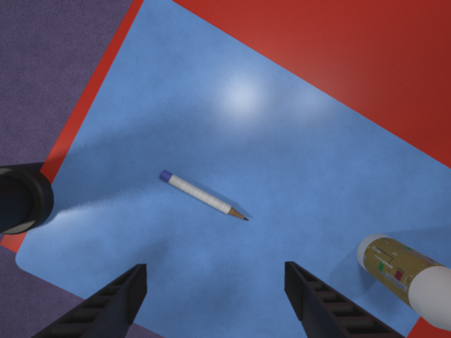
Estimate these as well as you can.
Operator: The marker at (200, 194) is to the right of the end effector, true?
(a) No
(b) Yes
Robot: (a) No
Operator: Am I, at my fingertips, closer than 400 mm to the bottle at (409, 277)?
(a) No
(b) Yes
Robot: (b) Yes
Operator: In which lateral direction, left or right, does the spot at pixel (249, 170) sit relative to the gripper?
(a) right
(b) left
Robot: (a) right
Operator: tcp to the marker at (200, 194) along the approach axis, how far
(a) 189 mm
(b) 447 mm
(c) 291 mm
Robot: (a) 189 mm
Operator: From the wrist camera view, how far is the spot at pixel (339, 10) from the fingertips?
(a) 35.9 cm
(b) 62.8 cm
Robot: (a) 35.9 cm
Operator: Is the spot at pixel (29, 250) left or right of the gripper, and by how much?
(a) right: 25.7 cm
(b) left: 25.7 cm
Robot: (b) left: 25.7 cm
